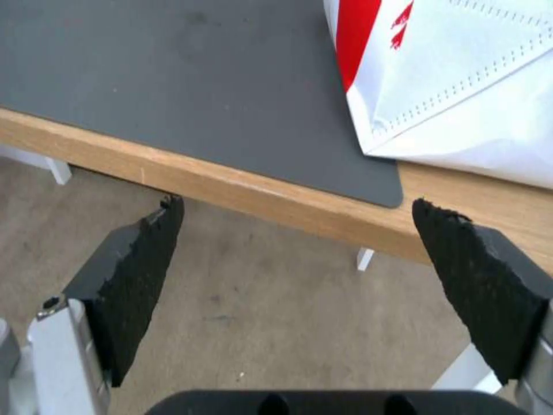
Question: The bag at 460,75 and the spot at pixel 374,91: distance? I need it in centimeters.
Answer: 5.4 cm

Question: The spot at pixel 289,218 and the spot at pixel 180,52: distance? I need it in centimeters.
Answer: 19.4 cm

Question: The spot at pixel 338,301 and the spot at pixel 141,85: distance? I need it in centimeters.
Answer: 92.2 cm

Question: The spot at pixel 234,355 and the spot at pixel 510,136: distance? I need it in centimeters.
Answer: 83.5 cm

Question: What's the depth to the bag at 460,75? I need it in centimeters.
Answer: 18.5 cm

